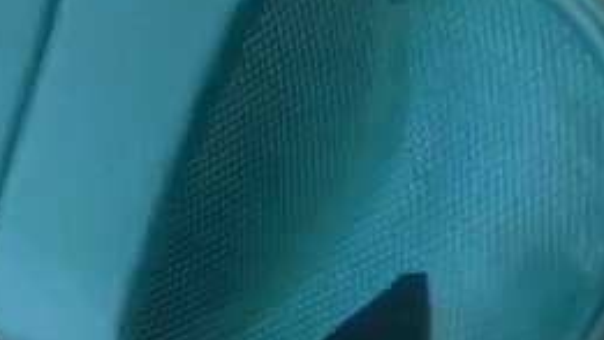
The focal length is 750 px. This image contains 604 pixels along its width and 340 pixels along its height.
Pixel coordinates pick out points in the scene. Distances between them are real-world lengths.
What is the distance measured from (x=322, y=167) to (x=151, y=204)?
0.026 metres

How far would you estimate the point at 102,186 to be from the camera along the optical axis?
10.7 cm

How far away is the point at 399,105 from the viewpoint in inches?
4.44

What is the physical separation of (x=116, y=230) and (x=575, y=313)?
0.205 feet

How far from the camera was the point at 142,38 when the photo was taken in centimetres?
10.0

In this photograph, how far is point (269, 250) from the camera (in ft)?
0.400

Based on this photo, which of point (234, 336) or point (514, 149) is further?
point (234, 336)

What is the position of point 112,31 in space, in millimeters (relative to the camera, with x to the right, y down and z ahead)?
(-23, -17, 101)

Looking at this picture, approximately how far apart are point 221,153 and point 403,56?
0.030 meters

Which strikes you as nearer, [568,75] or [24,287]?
[568,75]

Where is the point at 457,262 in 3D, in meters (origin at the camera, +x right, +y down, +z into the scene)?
(0.023, 0.014, 0.108)

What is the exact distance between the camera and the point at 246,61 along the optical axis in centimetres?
10.3

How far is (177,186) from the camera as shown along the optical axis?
104mm

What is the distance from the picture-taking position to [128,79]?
0.333 ft

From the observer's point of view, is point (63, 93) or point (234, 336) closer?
point (63, 93)

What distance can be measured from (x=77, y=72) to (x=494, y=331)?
2.57 inches

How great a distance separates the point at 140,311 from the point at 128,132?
0.089 feet

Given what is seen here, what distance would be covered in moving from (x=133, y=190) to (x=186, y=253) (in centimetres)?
1.6

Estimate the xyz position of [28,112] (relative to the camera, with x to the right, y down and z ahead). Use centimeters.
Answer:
(-3.5, -0.8, 10.9)

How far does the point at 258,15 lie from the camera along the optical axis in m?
0.097

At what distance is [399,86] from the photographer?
0.112 m
